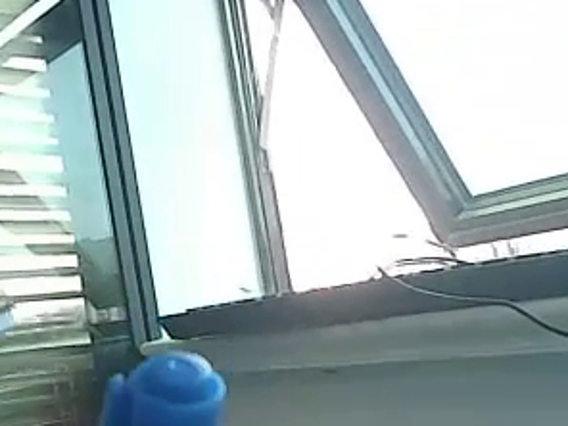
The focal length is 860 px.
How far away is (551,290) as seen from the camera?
18.84 inches

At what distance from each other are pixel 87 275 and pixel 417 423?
36.0 centimetres

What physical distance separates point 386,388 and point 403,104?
50.2cm

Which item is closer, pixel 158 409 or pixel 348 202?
pixel 158 409

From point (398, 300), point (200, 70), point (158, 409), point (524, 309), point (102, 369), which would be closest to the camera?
point (158, 409)

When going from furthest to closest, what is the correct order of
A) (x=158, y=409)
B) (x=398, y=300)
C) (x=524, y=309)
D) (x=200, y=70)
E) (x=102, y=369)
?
(x=200, y=70), (x=102, y=369), (x=398, y=300), (x=524, y=309), (x=158, y=409)

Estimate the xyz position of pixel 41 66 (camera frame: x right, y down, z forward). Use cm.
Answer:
(-22.9, -13.9, 81.8)

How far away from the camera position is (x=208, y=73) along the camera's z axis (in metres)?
0.917

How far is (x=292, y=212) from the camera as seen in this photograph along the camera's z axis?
0.962 m

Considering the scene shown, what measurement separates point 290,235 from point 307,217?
0.035m

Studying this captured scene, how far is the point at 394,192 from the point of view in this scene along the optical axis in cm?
108.4

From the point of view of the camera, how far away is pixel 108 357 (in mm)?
792

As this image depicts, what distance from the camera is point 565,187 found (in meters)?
0.986

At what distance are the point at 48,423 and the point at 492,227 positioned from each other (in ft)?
1.852

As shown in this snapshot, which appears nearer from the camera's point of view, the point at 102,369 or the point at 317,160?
the point at 102,369

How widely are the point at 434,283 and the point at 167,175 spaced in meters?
0.398

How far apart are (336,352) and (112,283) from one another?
27.5 centimetres

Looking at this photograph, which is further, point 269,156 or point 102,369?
point 269,156

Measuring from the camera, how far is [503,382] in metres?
0.540

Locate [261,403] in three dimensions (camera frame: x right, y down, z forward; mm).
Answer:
(-17, 157, 704)

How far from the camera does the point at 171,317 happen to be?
695mm

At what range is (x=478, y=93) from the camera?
1003mm

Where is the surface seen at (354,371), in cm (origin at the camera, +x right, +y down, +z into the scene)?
(5.1, 11.5, 62.7)
